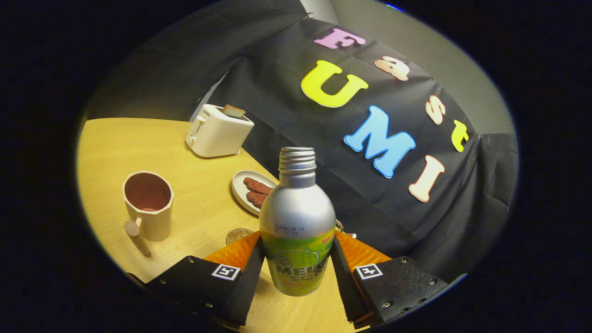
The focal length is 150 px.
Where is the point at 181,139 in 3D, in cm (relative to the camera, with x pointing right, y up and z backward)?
(-41.4, 13.2, -40.6)

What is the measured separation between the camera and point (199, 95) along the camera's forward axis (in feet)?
2.08

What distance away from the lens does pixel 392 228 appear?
2.165ft

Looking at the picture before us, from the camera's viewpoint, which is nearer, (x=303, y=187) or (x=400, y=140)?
(x=303, y=187)

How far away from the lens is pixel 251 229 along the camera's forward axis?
309 mm

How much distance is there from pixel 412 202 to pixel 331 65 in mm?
923

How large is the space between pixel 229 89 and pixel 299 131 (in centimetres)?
52.6

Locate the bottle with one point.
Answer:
(297,226)

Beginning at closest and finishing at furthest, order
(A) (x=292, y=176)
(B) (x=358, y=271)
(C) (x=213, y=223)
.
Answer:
(B) (x=358, y=271), (A) (x=292, y=176), (C) (x=213, y=223)

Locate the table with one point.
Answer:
(111, 148)

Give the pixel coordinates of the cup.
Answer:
(149, 204)

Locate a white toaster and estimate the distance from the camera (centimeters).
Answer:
[217, 132], 37.9 centimeters

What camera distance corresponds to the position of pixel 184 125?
490mm

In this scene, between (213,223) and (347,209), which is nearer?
(213,223)

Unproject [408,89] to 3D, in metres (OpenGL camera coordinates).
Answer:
(0.598, 0.524, -0.537)

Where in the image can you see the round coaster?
[237,236]

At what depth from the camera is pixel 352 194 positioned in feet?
2.22

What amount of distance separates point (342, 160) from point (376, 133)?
0.22 m

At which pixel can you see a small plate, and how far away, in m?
(240, 187), 0.404 m

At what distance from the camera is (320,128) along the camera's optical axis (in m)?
0.66

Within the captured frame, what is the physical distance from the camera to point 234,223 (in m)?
0.30

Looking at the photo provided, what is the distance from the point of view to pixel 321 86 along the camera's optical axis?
0.62m

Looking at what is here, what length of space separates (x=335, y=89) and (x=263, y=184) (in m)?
0.59
